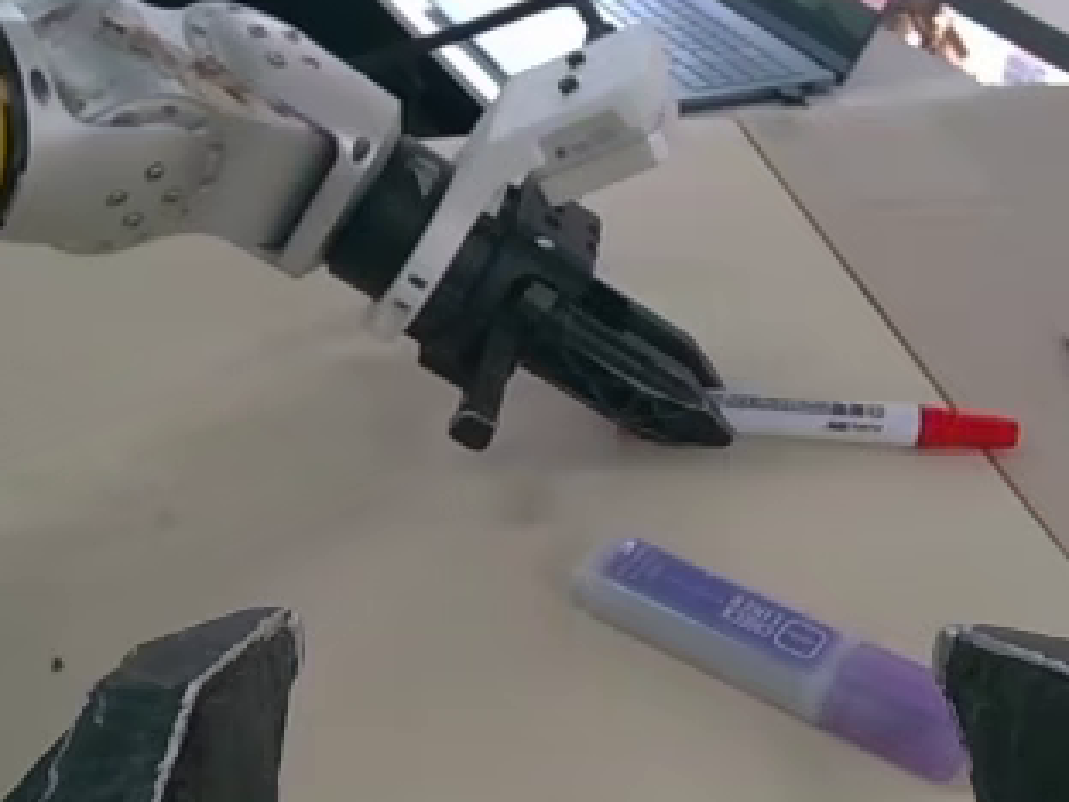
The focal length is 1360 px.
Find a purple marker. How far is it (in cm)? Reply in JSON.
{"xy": [782, 656], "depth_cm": 33.9}
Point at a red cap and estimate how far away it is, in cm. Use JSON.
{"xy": [950, 426], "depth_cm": 42.6}
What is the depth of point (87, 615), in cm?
36.5
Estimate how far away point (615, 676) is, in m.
0.355
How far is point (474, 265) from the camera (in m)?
0.391
